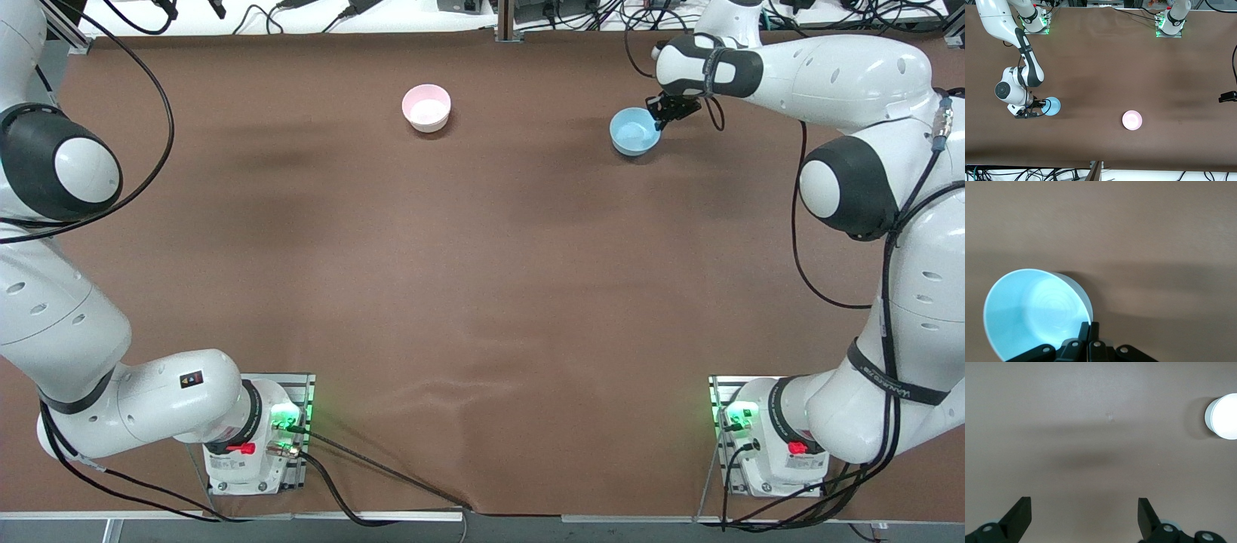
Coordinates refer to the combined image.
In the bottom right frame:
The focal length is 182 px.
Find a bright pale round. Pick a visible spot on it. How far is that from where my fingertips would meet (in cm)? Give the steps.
Where the fingertips would meet: at (1085, 501), depth ~ 16.4 cm
Bright pale round: at (1225, 417), depth ~ 50.4 cm
Ahead = object depth - fingertip depth = 50.4 - 16.4 = 34.0 cm
Right of the fingertips ~ 37.3 cm
Down from the fingertips ~ -10.7 cm
Straight-line distance = sqrt(ahead**2 + right**2 + down**2) = sqrt(34.0**2 + 37.3**2 + (-10.7)**2) = 51.6 cm
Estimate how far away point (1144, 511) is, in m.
0.13
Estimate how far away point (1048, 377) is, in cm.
48.5
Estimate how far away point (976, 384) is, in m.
0.48
